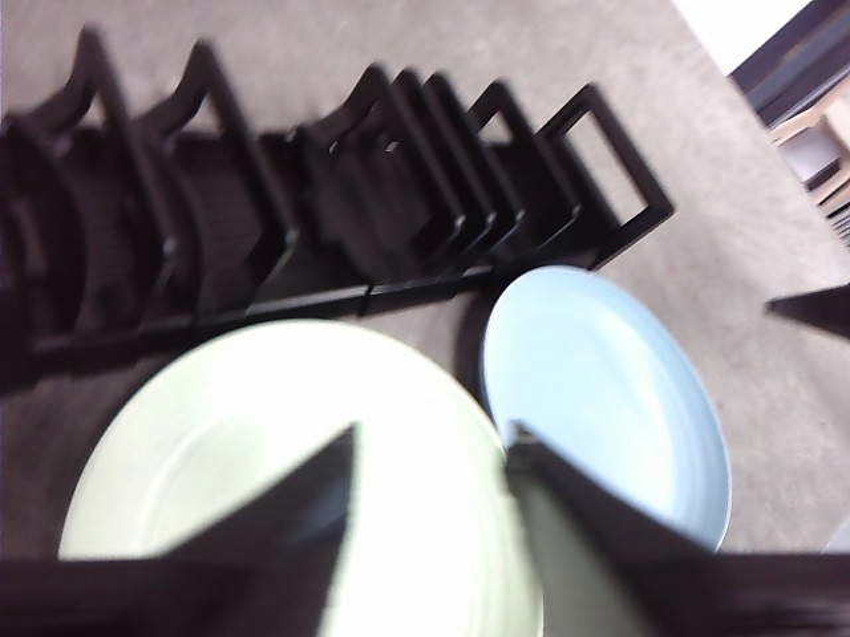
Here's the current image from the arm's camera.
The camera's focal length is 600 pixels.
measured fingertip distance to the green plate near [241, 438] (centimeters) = 15.7
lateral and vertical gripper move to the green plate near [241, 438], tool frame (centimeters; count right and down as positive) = [-8.4, 6.9]
